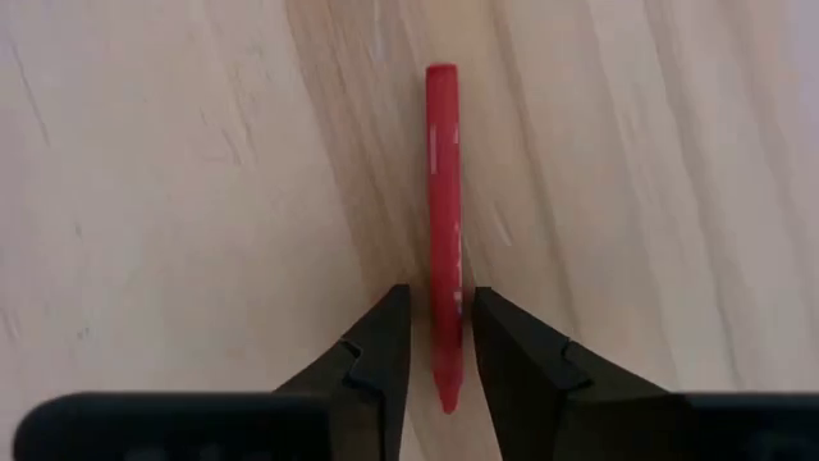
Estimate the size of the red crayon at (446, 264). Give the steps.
Physical span ≈ 8.3 cm
Edges: (442, 64), (449, 412)
Span in the image = sqrt((449 - 442)^2 + (412 - 64)^2) = 348 px
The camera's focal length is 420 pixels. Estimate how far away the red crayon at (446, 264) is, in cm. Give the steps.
Distance from the camera = focal length * physical span / span in the image = 420 * 8.3 / 348 = 10.0 cm
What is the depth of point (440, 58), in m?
0.096
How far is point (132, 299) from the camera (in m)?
0.103
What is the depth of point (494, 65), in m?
0.096
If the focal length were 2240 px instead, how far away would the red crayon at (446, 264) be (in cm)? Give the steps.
Distance from the camera = focal length * physical span / span in the image = 2240 * 8.3 / 348 = 53.4 cm
